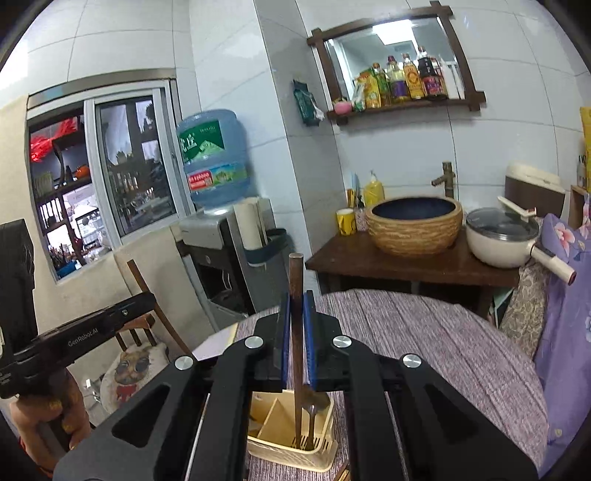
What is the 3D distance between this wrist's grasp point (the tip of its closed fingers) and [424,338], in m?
0.403

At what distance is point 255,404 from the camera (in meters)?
0.237

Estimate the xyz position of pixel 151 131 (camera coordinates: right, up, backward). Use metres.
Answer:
(-0.689, 0.522, -0.845)

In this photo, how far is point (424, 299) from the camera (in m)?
0.492

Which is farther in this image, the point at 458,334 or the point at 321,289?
the point at 321,289

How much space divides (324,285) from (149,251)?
30.52 inches

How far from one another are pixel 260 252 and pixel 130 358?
0.655 metres

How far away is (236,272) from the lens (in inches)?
32.46

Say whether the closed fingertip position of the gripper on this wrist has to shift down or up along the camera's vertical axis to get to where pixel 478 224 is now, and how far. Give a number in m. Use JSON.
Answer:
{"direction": "up", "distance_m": 0.082}

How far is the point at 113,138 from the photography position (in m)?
0.701

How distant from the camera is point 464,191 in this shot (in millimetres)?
791

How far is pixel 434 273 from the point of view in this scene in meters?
0.582

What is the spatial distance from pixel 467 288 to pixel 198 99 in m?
1.436

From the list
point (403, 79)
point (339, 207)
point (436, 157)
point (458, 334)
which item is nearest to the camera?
point (458, 334)

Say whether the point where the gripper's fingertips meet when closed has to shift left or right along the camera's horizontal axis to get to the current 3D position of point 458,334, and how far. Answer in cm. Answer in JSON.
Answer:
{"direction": "right", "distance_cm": 33.9}

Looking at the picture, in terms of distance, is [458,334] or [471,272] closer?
[458,334]

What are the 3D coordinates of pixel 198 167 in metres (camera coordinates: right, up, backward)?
(-0.359, 0.267, -0.760)

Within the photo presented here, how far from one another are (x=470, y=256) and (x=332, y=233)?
2.035ft

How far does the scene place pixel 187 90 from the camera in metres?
0.887

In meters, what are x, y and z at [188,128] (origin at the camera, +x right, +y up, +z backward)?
(-0.397, 0.412, -0.706)

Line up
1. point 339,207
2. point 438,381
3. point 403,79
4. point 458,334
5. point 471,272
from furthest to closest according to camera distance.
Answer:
point 339,207 → point 403,79 → point 471,272 → point 458,334 → point 438,381

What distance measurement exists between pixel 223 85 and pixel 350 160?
28.36 inches

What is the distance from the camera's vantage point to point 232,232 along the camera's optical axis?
0.785 m

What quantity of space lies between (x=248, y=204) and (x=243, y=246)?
164 millimetres

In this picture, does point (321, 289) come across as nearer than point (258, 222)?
No

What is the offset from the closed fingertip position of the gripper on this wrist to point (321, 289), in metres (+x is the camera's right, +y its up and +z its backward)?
(0.116, -0.182, -0.843)

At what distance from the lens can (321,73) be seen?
36.77 inches
